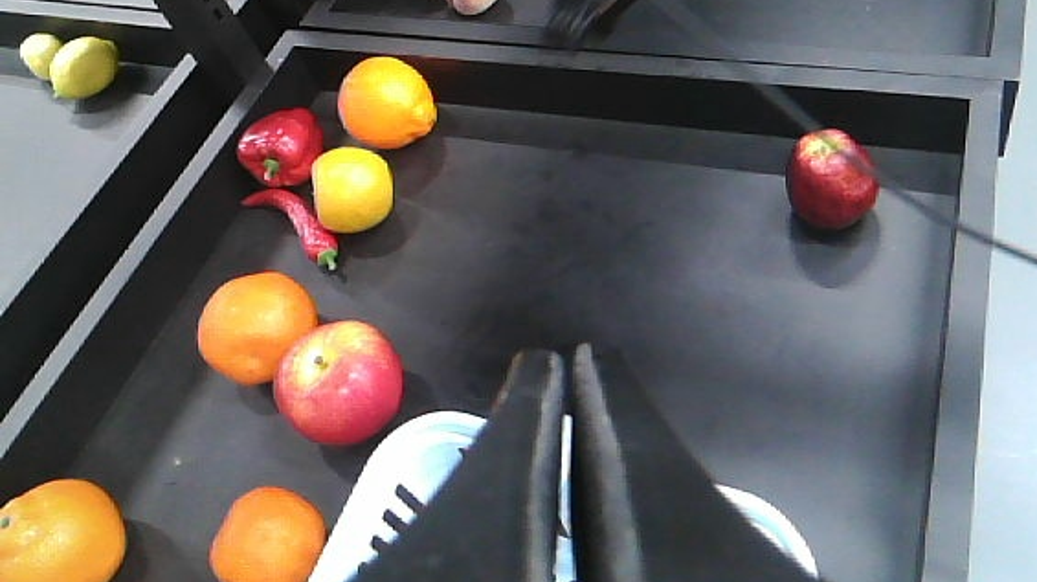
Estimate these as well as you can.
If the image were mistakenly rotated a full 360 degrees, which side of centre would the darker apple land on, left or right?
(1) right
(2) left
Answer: (1)
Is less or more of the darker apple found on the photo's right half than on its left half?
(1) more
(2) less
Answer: (1)
